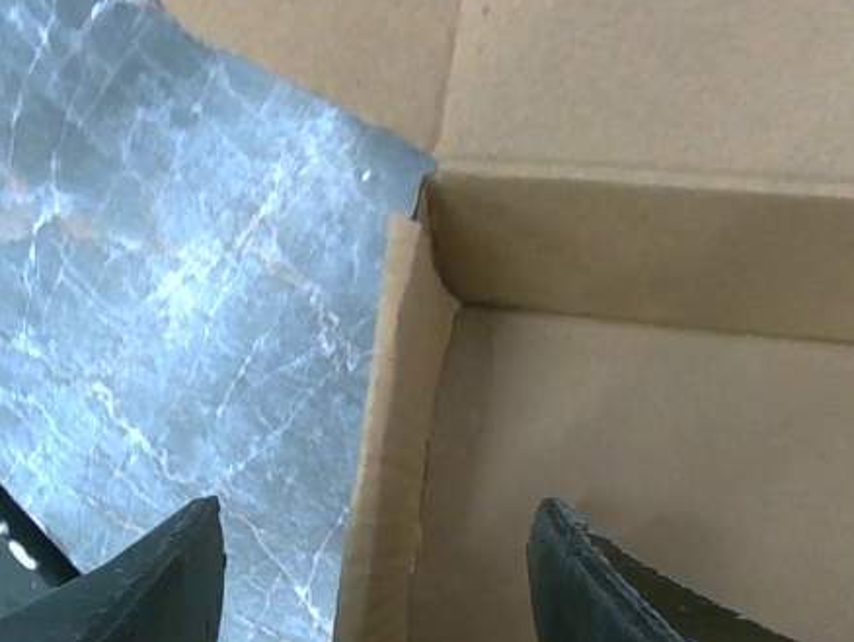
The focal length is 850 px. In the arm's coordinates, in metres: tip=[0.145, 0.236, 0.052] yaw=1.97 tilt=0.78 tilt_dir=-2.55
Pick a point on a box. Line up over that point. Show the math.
Box: at (798, 270)
Spot straight below the gripper: (386, 500)
Error right in the picture ≈ 0.070 m
Error up in the picture ≈ 0.043 m
Picture right, in the arm's axes = (cos(yaw), sin(yaw)) = (cos(1.97), sin(1.97)) = (-0.389, 0.921)
Picture up, in the arm's axes = (-sin(yaw), cos(yaw)) = (-0.921, -0.389)
Move = error right × picture right + error up × picture up = 0.070 × (-0.389, 0.921) + 0.043 × (-0.921, -0.389) = (-0.067, 0.048) m
Target = tip + move = (0.145, 0.236) + (-0.067, 0.048) = (0.078, 0.284) m
Distance to move = √((-0.067)² + 0.048²) = 0.082 m
Already lined up (within 0.02 m)? 0.082 ≥ 0.02, so no
